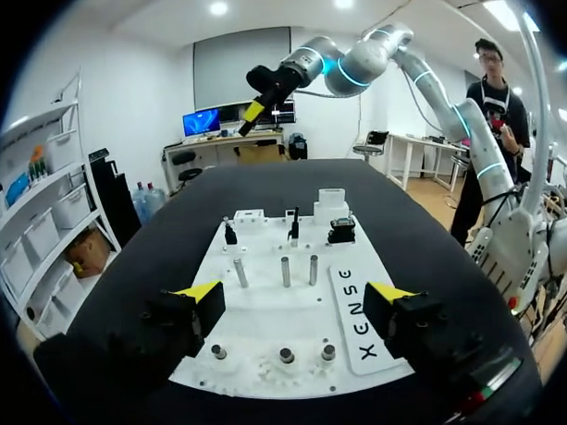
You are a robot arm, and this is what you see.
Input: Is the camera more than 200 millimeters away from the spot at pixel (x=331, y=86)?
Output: yep
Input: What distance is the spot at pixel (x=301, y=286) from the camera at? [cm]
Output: approximately 21.4 centimeters
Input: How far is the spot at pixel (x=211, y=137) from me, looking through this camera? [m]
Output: approximately 2.563 meters
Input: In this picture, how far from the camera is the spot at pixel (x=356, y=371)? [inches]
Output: approximately 4.6 inches
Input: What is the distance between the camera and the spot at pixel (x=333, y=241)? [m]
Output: approximately 0.271 meters
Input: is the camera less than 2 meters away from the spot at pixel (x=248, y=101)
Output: nope
